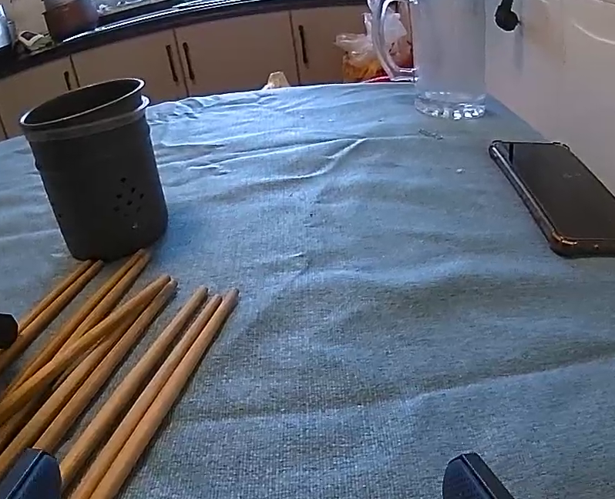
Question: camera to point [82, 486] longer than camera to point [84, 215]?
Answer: no

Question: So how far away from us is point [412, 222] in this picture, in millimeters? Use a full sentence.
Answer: From the lens, point [412, 222] is about 298 millimeters away.

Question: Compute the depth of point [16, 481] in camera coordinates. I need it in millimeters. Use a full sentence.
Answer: The distance between the lens and point [16, 481] is 79 millimeters.

